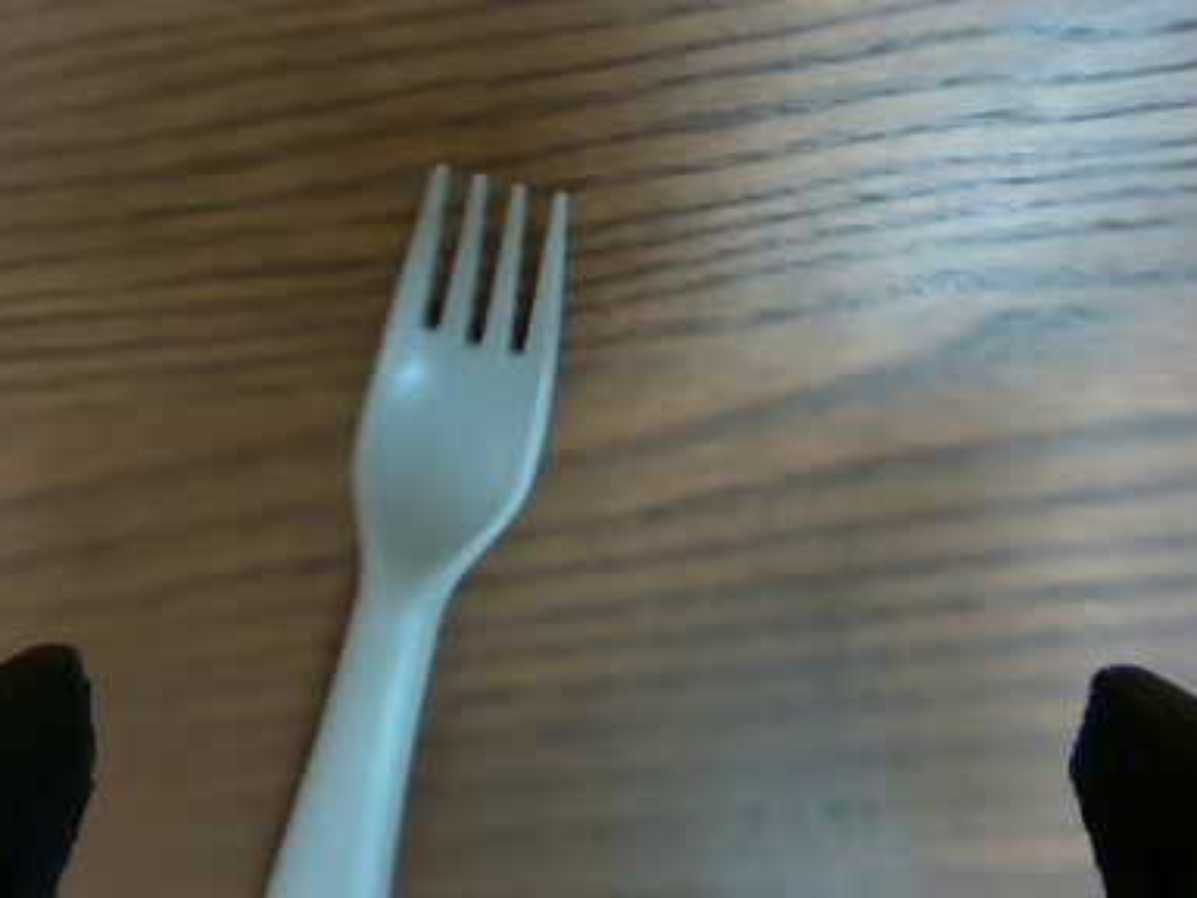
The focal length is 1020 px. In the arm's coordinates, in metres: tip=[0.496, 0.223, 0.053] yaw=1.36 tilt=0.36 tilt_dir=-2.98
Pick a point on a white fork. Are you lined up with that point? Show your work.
White fork: pixel (456, 400)
Spot straight below the gripper: (633, 523)
Error right in the image ≈ -0.026 m
Error up in the image ≈ 0.019 m
Image right, in the arm's axes = (cos(yaw), sin(yaw)) = (cos(1.36), sin(1.36)) = (0.209, 0.978)
Image up, in the arm's axes = (-sin(yaw), cos(yaw)) = (-0.978, 0.209)
Move = error right * image right + error up * image up = -0.026 * (0.209, 0.978) + 0.019 * (-0.978, 0.209) = (-0.024, -0.021) m
Target = tip + move = (0.496, 0.223) + (-0.024, -0.021) = (0.472, 0.202) m
Length of the move = sqrt((-0.024)^2 + (-0.021)^2) = 0.032 m
Lined up (within 0.02 m)? 0.032 >= 0.02, so no
